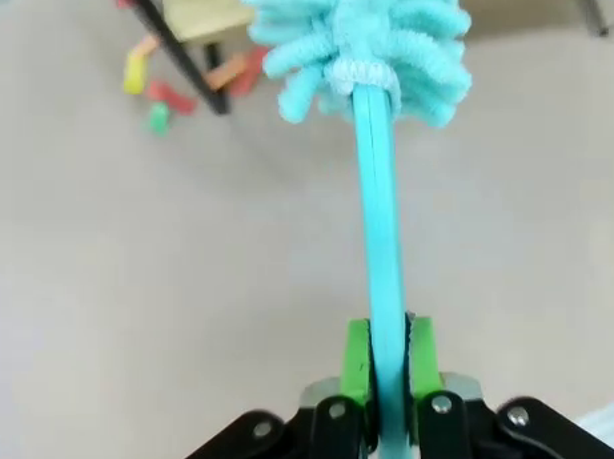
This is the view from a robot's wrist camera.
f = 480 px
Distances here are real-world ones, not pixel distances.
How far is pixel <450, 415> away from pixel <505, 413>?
1.2 cm

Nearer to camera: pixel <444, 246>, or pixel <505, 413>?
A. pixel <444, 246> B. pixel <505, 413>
B

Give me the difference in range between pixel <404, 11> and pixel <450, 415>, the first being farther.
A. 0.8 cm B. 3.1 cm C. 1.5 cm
B

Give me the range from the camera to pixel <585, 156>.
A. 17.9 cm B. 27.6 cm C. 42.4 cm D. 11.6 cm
C

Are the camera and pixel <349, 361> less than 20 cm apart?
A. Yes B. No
A

